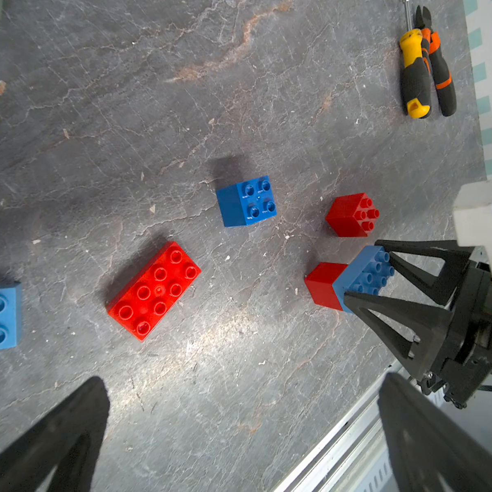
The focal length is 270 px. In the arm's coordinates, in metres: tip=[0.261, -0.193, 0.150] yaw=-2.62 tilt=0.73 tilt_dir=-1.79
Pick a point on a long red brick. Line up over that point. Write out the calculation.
Long red brick: at (153, 290)
Spot straight below the gripper: (155, 322)
Gap right in the picture ~ -0.002 m
Gap up in the picture ~ 0.021 m
Picture right, in the arm's axes = (cos(yaw), sin(yaw)) = (cos(-2.62), sin(-2.62)) = (-0.867, -0.498)
Picture up, in the arm's axes = (-sin(yaw), cos(yaw)) = (0.498, -0.867)
Move = gap right * picture right + gap up * picture up = -0.002 * (-0.867, -0.498) + 0.021 * (0.498, -0.867) = (0.012, -0.017) m
New position = tip + move = (0.261, -0.193) + (0.012, -0.017) = (0.273, -0.210) m
Length of the move = sqrt(0.012**2 + (-0.017)**2) = 0.021 m
Already lined up (within 0.02 m)? 0.021 >= 0.02, so no
